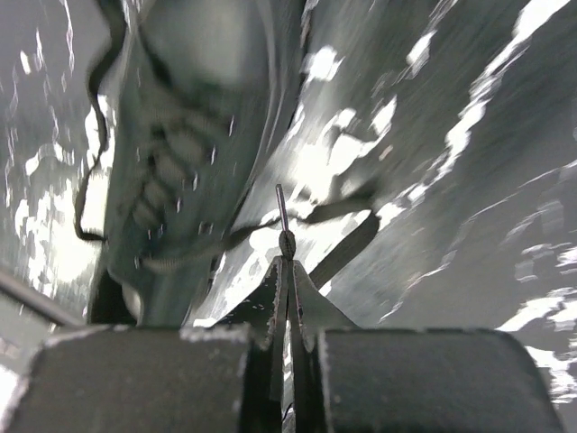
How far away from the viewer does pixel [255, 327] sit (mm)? 76 mm
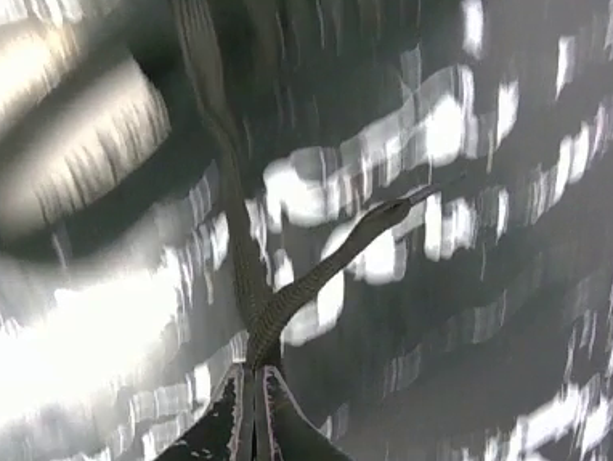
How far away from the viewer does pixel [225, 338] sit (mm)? 274 mm
